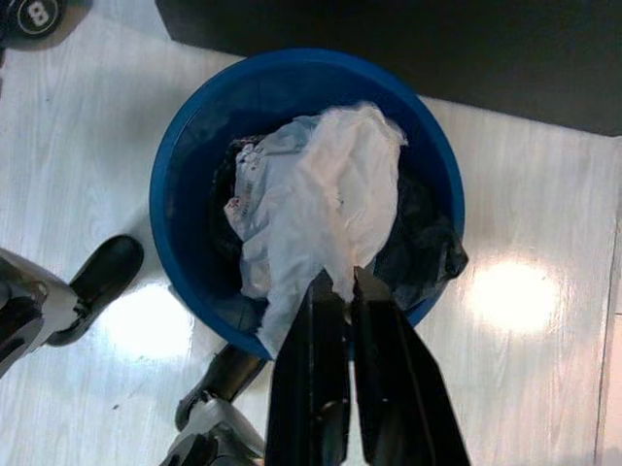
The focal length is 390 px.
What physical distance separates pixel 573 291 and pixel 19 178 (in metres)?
0.911

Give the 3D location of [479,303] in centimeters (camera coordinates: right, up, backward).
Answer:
(28.0, -12.7, -65.5)

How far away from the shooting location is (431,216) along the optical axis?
382 millimetres

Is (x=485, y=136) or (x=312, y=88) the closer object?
(x=312, y=88)

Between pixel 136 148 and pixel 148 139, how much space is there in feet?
0.072

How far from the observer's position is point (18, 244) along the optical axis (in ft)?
1.916

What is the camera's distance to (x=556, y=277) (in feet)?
2.206

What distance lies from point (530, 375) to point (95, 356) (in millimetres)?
707

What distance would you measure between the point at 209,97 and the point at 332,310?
12.21 inches

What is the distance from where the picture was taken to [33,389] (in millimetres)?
584

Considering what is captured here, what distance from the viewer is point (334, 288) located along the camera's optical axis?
8.9 cm

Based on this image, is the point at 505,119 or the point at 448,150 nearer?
the point at 448,150

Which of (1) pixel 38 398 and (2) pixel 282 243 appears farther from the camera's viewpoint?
(1) pixel 38 398

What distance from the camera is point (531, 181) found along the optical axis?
0.664 m

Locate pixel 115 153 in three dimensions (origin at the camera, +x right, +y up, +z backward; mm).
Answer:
(-300, 112, -597)

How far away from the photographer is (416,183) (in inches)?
15.54

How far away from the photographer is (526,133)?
0.662 m
